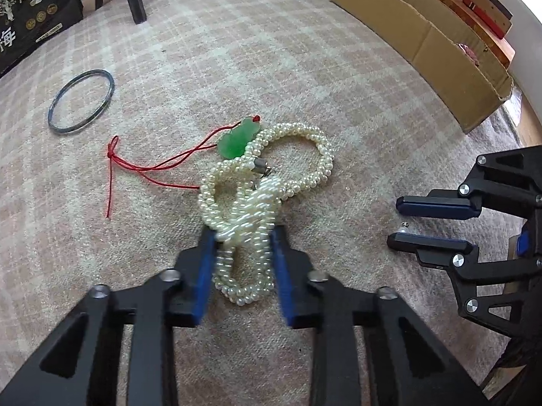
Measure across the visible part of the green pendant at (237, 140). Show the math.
Actual span ≈ 3.1 cm
Edges: (220, 155), (259, 123)
Span in pixels = √((259 - 220)² + (155 - 123)²) = 50 px
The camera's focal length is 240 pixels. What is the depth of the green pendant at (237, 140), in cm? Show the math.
Distance = focal length × actual span / span in pixels = 240 × 3.1 / 50 = 14.9 cm
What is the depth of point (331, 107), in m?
0.155
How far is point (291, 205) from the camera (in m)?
0.126
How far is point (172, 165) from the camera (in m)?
0.134
